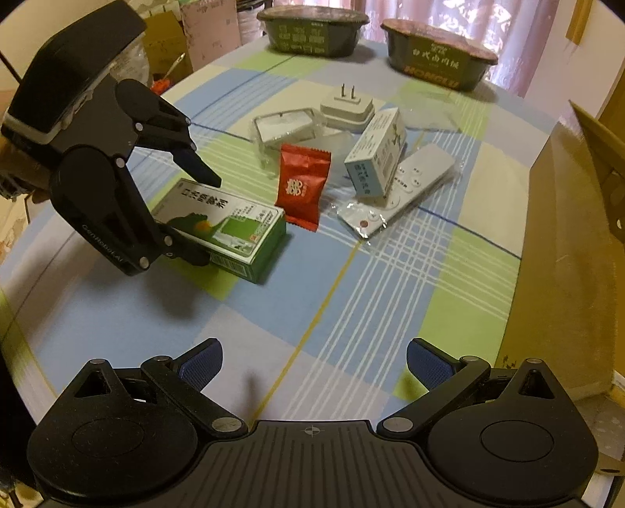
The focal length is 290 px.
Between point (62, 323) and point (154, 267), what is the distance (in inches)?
4.82

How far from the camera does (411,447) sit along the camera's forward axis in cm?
5.0

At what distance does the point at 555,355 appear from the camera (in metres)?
0.115

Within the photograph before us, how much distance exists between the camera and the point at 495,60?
12.35 inches

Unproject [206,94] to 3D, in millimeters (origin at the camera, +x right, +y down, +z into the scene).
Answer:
(-165, -277, 377)

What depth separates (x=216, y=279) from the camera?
0.756 feet

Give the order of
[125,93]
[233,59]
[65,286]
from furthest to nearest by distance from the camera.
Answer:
[233,59] > [65,286] > [125,93]

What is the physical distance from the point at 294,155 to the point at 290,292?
0.119 metres

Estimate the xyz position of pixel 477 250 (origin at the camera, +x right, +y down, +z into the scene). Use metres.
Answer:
(0.157, -0.020, 0.244)

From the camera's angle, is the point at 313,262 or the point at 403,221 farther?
the point at 403,221

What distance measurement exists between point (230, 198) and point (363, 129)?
18.5 centimetres

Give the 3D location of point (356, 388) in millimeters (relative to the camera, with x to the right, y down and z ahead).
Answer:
(31, 81, 190)

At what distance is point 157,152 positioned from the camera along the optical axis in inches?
12.35

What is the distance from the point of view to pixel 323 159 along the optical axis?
0.238 m

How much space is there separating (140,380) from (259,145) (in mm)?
262

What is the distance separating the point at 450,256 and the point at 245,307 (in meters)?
0.180

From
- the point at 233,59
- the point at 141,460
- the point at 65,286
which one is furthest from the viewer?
the point at 233,59

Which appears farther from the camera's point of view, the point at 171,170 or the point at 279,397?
the point at 171,170

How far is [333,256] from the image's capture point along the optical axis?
0.242 meters

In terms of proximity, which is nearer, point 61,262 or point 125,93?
point 125,93

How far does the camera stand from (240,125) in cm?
33.2

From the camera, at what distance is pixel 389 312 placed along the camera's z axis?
217 mm
